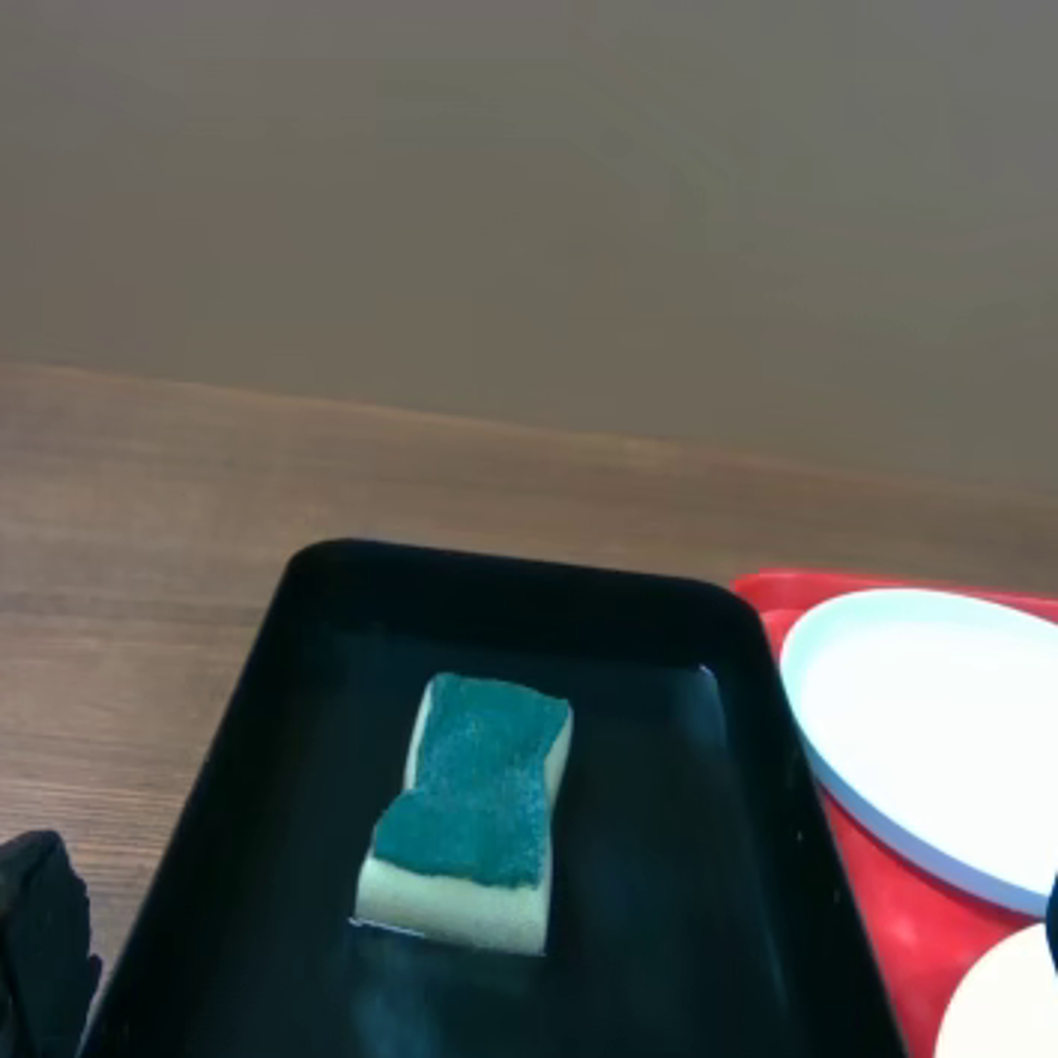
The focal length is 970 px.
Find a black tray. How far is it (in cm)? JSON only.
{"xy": [703, 972], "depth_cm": 28.5}
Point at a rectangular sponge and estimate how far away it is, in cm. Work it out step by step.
Location: (458, 868)
Edge pixels: (396, 799), (547, 824)
Size in the image = √((547 − 396)² + (824 − 799)²) = 153 px
True size ≈ 4.6 cm
Distance from the camera = focal length × true size / size in the image = 970 × 4.6 / 153 = 29.2 cm
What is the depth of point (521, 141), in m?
0.543
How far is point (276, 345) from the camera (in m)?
0.599
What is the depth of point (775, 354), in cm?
61.0
